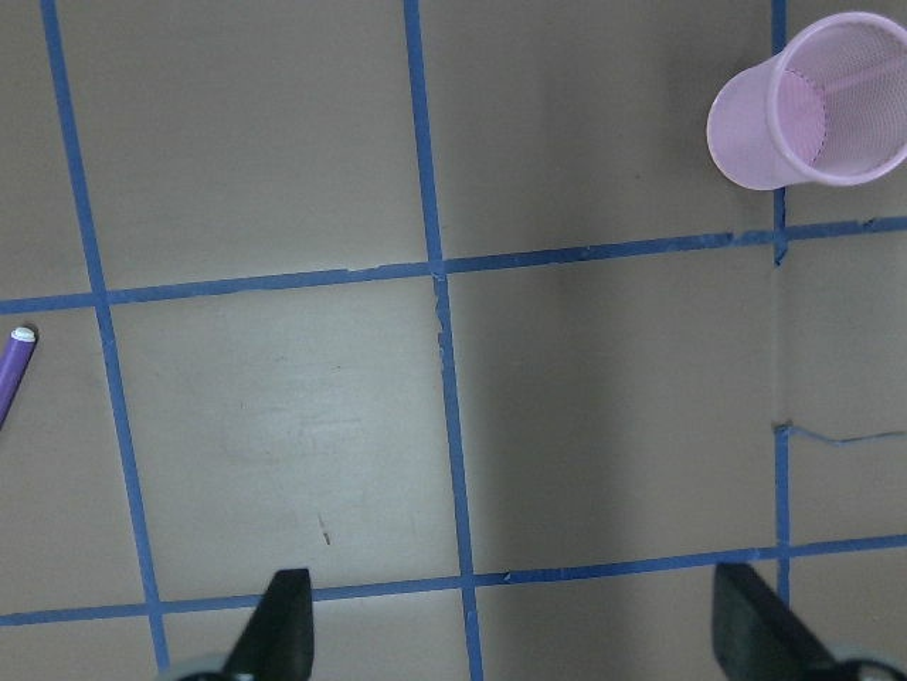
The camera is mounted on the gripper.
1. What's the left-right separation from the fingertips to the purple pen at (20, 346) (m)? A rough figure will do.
That's 0.32 m left.
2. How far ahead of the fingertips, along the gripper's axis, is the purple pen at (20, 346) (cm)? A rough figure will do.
31 cm in the pointing direction.
